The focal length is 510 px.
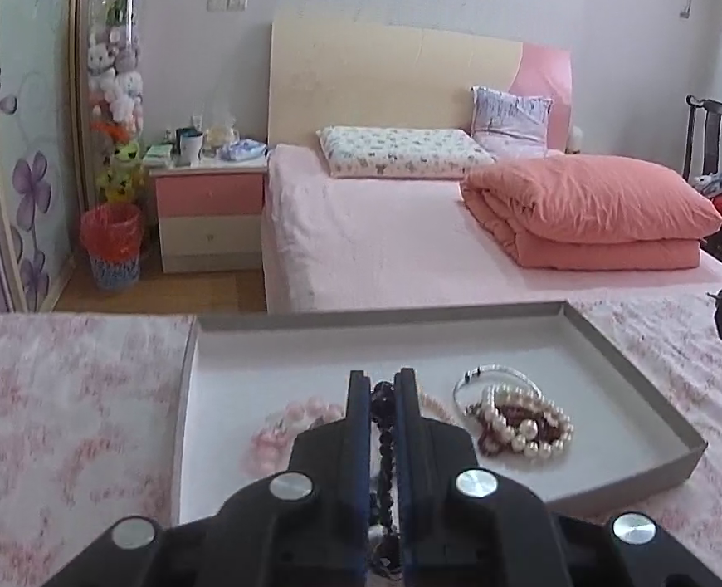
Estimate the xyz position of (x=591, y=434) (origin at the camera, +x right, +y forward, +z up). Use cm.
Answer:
(16.5, 33.4, -10.5)

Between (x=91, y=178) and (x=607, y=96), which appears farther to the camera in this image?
(x=607, y=96)

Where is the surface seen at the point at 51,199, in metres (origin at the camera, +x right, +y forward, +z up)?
(-1.221, 1.712, 0.347)

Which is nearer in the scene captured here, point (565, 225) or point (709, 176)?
point (565, 225)

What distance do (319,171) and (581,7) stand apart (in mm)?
1687

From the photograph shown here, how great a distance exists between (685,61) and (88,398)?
337.4 cm

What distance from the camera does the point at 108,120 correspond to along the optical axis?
5.985 ft

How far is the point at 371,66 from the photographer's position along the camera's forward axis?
82.09 inches

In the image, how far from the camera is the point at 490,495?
0.237 ft

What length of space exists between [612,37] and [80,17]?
266.9cm

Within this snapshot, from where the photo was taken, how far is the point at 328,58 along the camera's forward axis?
203.4 centimetres

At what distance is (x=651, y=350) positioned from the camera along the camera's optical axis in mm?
432

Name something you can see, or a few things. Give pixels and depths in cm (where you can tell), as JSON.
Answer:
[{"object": "grey tray", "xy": [644, 390], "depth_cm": 33.9}, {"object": "pink bead bracelet", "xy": [274, 426]}]

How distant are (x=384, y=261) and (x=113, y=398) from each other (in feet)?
3.25

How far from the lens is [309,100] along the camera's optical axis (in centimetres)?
209.5

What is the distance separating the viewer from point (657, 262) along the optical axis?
1.31 metres

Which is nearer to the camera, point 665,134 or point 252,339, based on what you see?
point 252,339

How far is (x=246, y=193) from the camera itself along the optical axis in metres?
1.94
